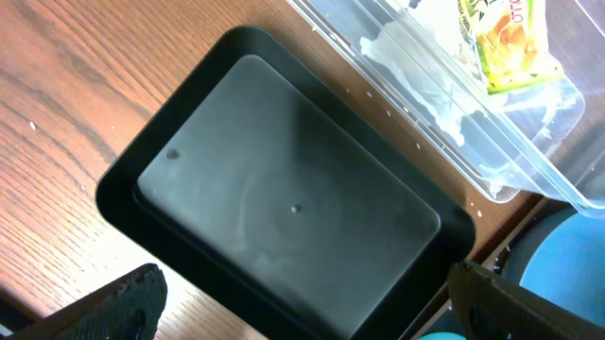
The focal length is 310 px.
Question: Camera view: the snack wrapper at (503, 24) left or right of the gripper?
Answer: right

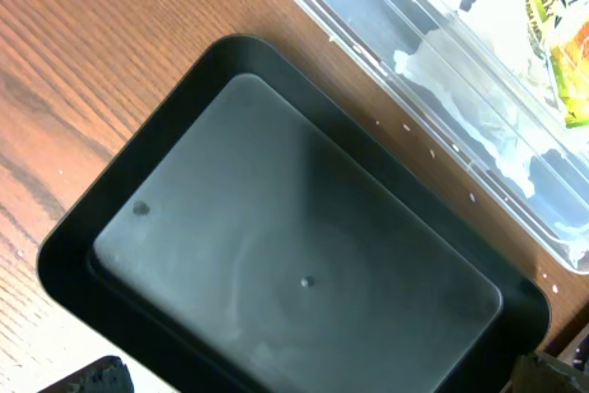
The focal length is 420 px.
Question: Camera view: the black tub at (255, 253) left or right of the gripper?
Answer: left

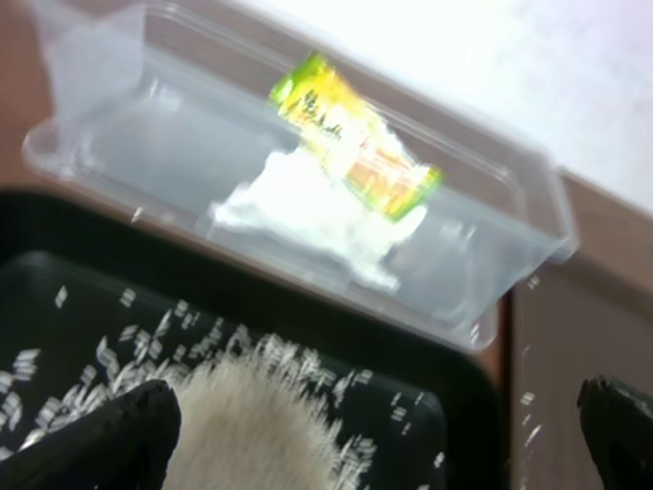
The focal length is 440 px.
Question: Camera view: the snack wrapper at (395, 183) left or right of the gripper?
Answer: right

